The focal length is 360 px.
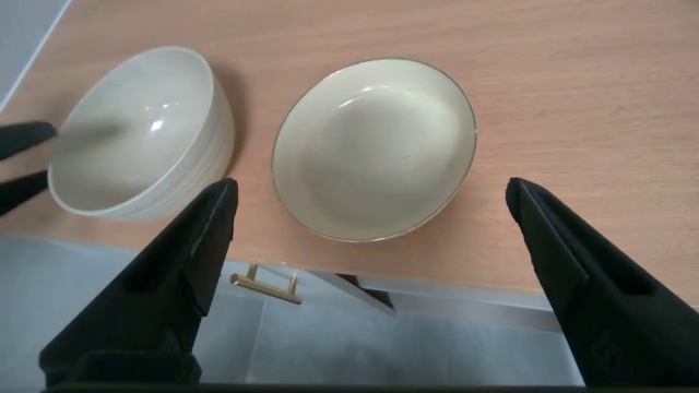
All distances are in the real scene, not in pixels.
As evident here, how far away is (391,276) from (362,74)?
0.572ft

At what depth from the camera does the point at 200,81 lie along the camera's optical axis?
32.1 centimetres

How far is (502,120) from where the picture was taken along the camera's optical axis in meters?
0.27

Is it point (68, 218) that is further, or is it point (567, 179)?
point (68, 218)

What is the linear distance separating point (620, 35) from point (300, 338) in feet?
3.25

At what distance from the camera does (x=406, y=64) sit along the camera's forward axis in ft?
0.94

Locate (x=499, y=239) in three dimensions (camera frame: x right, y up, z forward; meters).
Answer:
(0.098, -0.029, 0.229)

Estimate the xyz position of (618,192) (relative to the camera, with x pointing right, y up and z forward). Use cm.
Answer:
(17.0, 0.1, 22.2)

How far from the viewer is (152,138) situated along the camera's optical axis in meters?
0.35

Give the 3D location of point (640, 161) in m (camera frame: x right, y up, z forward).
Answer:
(0.189, 0.021, 0.228)

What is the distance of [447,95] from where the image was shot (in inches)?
10.74

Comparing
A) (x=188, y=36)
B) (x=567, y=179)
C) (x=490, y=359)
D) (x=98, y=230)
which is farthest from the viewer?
(x=490, y=359)

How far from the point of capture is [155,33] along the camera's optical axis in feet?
1.67

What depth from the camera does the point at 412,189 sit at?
0.26m

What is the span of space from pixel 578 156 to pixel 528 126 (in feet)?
0.13

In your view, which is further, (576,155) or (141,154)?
(141,154)

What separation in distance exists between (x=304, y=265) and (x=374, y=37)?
243mm

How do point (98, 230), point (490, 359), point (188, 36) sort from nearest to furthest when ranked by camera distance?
point (98, 230) → point (188, 36) → point (490, 359)

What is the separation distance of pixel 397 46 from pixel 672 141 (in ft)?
0.75

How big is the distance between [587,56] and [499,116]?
8.6cm

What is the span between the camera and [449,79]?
267 mm

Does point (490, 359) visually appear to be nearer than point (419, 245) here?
No

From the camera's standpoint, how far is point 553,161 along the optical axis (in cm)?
24.5
